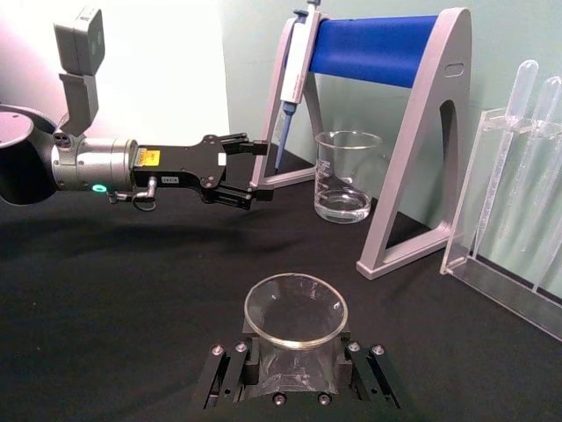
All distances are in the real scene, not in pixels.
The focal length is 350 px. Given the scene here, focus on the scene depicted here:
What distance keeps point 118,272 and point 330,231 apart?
0.28 metres

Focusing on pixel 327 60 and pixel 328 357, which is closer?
pixel 328 357

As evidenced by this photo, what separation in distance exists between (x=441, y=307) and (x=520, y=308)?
7.6 cm

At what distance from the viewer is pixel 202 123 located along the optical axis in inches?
42.24

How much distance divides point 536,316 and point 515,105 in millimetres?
203

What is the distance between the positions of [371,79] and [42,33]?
848 mm

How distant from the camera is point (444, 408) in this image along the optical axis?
25.9 centimetres

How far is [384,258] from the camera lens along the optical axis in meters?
0.41

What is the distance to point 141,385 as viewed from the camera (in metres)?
0.28

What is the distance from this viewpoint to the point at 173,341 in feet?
1.04

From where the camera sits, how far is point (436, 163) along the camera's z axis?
46.4 centimetres

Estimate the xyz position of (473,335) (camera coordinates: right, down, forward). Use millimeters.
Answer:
(181, 116, 319)

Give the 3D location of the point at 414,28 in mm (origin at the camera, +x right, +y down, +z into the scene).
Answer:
(136, -182, 342)

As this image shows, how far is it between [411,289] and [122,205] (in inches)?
17.83

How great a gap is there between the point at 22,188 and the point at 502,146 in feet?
1.55

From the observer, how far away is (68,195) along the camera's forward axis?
60.3 centimetres

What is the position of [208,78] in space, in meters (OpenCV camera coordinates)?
(-0.208, -0.391, 1.018)

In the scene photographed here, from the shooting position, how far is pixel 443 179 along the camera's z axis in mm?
424

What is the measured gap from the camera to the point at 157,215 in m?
0.53

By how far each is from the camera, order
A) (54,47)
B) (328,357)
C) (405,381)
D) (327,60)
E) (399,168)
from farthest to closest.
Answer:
(54,47) → (327,60) → (399,168) → (405,381) → (328,357)

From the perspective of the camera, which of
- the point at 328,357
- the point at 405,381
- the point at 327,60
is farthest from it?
the point at 327,60

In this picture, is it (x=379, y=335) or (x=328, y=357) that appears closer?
(x=328, y=357)
